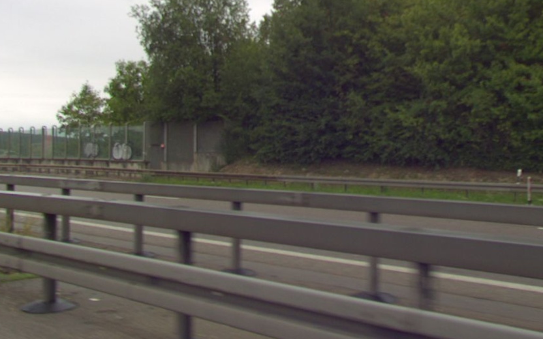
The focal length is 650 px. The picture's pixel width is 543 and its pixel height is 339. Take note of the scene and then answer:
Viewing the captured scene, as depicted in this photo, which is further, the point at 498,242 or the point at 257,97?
the point at 257,97

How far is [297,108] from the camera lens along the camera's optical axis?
118ft

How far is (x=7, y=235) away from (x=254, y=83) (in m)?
33.8

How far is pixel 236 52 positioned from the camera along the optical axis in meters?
41.0

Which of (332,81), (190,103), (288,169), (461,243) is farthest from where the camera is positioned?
(190,103)

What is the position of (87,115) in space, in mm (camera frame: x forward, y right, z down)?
(53966, -15024, -4333)

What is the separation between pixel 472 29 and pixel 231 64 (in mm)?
17736

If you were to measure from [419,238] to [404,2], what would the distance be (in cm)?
2675

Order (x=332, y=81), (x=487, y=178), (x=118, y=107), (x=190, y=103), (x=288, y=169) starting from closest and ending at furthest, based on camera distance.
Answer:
(x=487, y=178) < (x=332, y=81) < (x=288, y=169) < (x=190, y=103) < (x=118, y=107)

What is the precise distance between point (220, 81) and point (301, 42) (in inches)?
446

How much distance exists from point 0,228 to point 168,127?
30.9 meters

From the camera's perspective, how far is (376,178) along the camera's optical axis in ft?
109

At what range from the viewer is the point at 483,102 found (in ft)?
96.8

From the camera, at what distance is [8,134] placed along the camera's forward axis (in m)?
56.6

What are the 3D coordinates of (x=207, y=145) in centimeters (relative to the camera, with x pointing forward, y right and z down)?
(4291, -415, -159)

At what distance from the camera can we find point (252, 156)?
41891mm

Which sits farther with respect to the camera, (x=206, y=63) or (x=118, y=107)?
(x=118, y=107)

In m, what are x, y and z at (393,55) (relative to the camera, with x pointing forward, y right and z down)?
(33.03, 6.28, -5.70)

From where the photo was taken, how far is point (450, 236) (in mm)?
12387

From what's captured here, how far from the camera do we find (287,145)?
37.4m

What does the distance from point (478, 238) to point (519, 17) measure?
21.0 m

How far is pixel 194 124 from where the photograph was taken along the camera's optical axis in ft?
139

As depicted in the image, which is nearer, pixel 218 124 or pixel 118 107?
pixel 218 124
